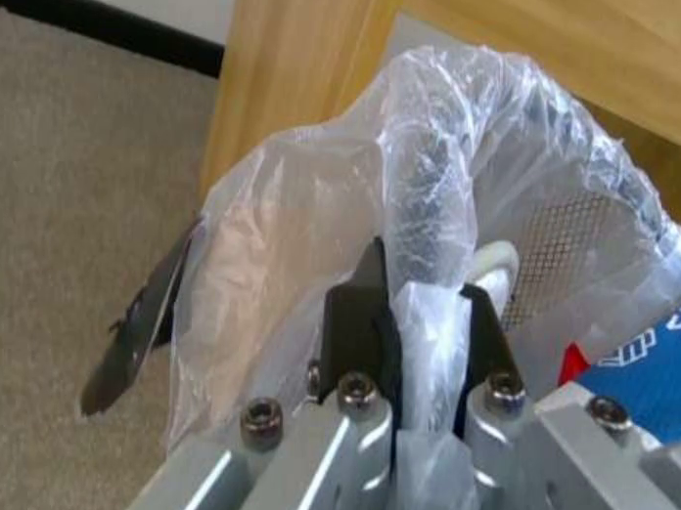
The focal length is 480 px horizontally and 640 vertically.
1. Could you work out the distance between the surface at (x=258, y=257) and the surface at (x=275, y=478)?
91mm.
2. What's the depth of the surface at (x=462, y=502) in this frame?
92mm.
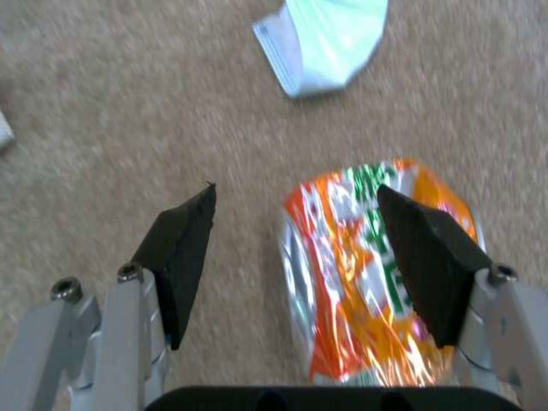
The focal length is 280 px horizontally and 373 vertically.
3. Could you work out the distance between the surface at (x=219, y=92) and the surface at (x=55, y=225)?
133mm.
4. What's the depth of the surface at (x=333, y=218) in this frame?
176mm.
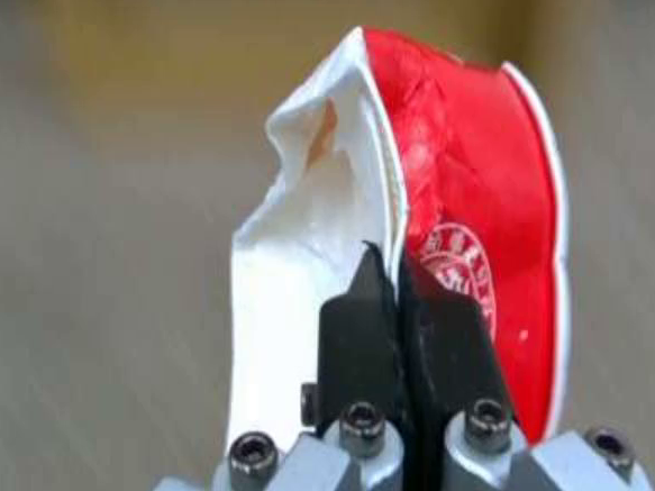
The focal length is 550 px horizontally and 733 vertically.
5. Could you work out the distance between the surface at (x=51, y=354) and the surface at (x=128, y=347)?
59mm.
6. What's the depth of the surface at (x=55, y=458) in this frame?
375mm.
